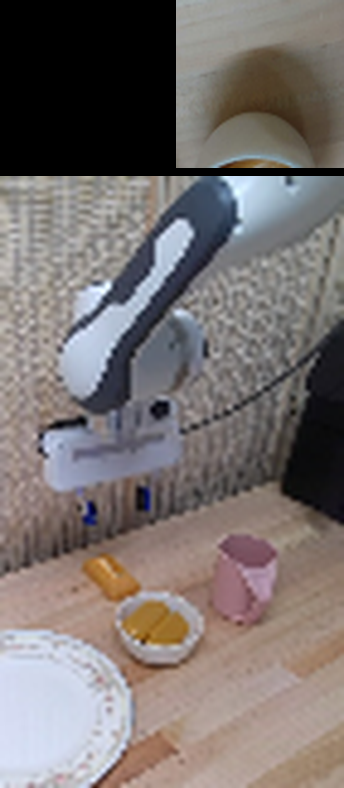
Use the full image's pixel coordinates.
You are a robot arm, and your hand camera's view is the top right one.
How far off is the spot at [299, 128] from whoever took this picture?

In camera coordinates, the spot at [299, 128] has a depth of 230 millimeters.

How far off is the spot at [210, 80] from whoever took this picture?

In camera coordinates, the spot at [210, 80] has a depth of 210 millimeters.

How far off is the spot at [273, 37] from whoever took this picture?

In camera coordinates, the spot at [273, 37] has a depth of 194 millimeters.

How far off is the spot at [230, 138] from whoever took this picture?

In camera coordinates, the spot at [230, 138] has a depth of 188 millimeters.

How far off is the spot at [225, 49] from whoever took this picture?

In camera coordinates, the spot at [225, 49] has a depth of 198 millimeters.

